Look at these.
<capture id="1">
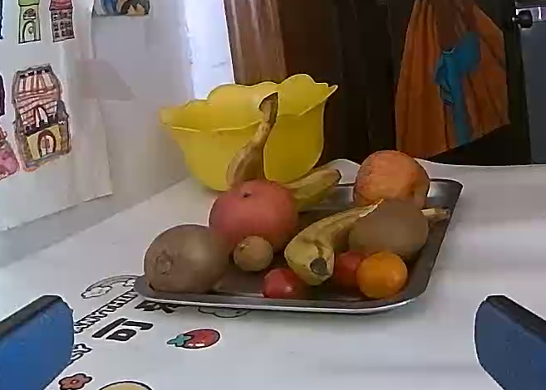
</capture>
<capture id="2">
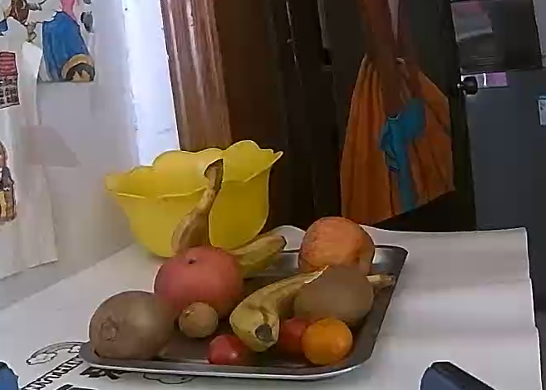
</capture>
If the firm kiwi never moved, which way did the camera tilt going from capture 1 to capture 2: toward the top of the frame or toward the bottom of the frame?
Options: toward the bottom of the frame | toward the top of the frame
toward the top of the frame
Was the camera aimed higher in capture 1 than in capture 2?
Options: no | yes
no
